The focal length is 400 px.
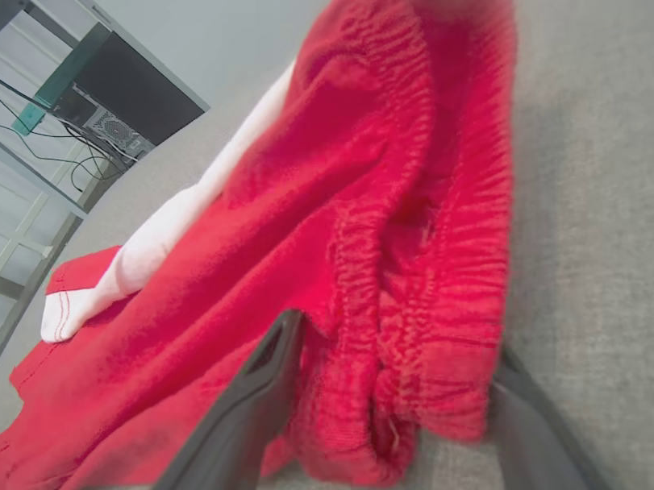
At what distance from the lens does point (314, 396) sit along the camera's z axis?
9.5 cm

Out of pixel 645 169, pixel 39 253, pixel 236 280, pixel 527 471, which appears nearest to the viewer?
pixel 527 471

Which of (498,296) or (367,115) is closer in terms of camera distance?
(498,296)

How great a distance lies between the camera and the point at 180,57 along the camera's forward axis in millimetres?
727

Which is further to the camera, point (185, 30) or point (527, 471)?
point (185, 30)

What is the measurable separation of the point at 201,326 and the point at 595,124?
135mm

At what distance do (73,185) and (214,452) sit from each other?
1.728 m

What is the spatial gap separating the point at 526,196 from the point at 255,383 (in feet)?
0.280

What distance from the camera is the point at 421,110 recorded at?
0.092m

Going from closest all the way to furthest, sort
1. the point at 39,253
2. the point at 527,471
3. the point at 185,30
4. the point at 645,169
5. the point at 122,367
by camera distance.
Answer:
the point at 527,471
the point at 645,169
the point at 122,367
the point at 185,30
the point at 39,253

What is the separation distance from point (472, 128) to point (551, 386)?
60mm

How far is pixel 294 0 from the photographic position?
590 mm

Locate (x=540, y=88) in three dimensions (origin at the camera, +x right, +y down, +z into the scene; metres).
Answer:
(0.072, -0.053, 0.126)

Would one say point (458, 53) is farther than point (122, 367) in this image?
No

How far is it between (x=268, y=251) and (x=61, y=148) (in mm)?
1665

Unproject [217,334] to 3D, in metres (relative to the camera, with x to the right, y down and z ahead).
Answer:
(-0.035, 0.029, 0.132)

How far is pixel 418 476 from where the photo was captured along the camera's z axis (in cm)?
8.8

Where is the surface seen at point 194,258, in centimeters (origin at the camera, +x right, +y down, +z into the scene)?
(-4.4, 0.5, 13.8)

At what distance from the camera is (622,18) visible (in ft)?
0.391

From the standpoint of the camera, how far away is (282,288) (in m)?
0.120

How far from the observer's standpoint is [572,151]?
104 millimetres

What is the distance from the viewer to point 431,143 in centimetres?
9.3

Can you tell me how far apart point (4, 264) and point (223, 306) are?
5.871 ft
